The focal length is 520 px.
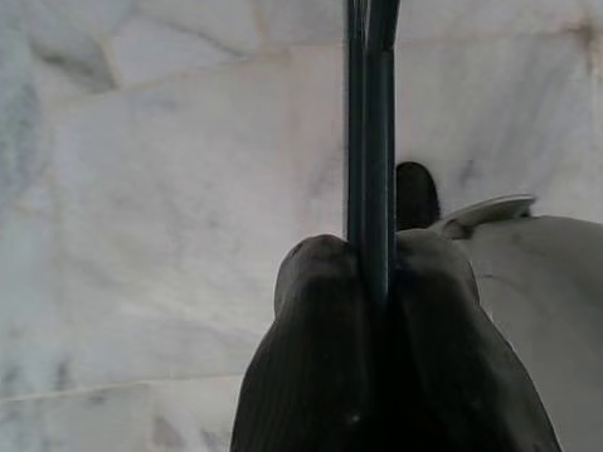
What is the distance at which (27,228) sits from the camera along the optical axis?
68.9cm

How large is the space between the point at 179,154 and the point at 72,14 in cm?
21.7

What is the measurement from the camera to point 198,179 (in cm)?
65.2

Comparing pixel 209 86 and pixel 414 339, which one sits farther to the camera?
pixel 209 86

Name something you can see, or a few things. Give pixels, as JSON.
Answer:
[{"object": "black hanger", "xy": [373, 69]}]

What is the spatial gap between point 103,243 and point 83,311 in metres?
0.097

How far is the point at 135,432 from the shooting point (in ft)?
2.325

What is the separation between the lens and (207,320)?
676mm

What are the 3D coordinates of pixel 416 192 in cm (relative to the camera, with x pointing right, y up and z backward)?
(13.9, 4.1, -61.0)

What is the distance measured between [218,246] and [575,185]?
0.449 meters

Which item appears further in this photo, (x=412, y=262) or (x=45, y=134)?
(x=45, y=134)

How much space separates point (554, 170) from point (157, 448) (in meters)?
0.630

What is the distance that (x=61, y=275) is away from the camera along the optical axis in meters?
0.693

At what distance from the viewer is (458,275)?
0.075m

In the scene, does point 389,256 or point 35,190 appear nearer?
point 389,256

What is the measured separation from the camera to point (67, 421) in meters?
0.720

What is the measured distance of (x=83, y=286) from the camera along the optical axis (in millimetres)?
691

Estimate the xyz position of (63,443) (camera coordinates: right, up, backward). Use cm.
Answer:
(-32.5, -29.9, -72.4)
